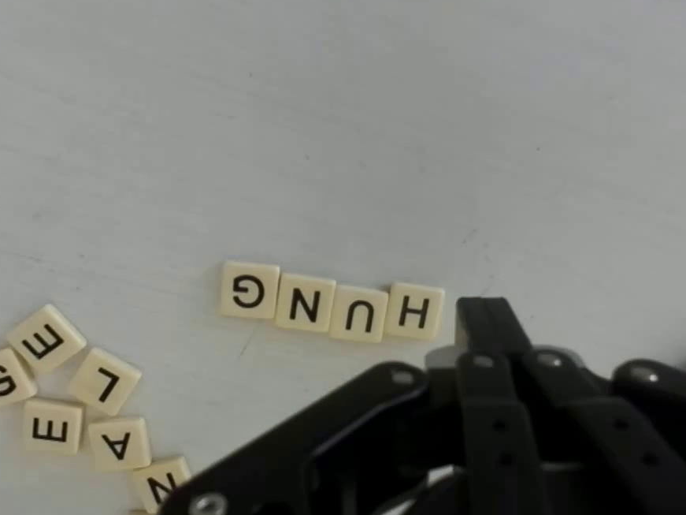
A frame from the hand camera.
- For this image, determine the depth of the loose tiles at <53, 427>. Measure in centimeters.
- Close to 21 centimeters.
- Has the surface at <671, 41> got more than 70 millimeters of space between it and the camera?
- yes
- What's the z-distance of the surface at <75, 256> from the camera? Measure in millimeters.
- Approximately 198 millimeters.
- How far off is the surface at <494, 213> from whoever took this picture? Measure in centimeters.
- 20 centimeters from the camera.
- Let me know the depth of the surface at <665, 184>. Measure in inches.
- 8 inches, roughly.
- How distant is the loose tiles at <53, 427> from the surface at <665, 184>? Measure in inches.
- That's roughly 9 inches.
